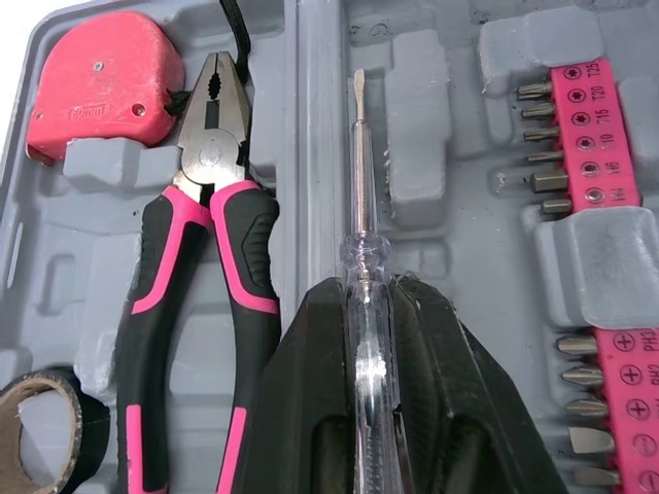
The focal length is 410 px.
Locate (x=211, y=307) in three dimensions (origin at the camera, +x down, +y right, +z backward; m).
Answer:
(0.019, -0.039, -0.131)

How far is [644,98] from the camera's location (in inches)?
4.44

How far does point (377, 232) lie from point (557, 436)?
69mm

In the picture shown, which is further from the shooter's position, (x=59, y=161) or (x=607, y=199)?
(x=59, y=161)

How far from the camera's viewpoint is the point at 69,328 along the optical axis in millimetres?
141

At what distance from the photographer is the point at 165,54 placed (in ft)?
0.51

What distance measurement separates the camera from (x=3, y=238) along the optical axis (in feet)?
0.49

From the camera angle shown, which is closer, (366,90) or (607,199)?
(607,199)

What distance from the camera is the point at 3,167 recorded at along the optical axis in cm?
15.2

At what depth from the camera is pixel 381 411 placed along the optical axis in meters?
0.09

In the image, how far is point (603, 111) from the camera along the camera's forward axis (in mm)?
110

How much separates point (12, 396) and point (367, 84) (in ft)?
0.52

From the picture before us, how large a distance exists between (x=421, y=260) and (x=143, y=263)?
0.293 ft

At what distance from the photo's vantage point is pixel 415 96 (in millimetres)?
125

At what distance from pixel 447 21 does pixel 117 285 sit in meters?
0.15

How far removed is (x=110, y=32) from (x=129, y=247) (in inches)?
3.61

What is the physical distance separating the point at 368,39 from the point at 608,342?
0.12 m

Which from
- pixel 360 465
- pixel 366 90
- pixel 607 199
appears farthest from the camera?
pixel 366 90

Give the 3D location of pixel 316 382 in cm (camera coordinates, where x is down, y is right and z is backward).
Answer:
(2.1, -0.2, -6.3)

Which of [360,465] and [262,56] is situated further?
[262,56]

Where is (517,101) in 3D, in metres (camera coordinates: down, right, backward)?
(-0.044, 0.056, -0.122)

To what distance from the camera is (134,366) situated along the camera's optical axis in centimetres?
12.2

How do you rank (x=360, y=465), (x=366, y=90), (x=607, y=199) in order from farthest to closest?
(x=366, y=90) → (x=607, y=199) → (x=360, y=465)
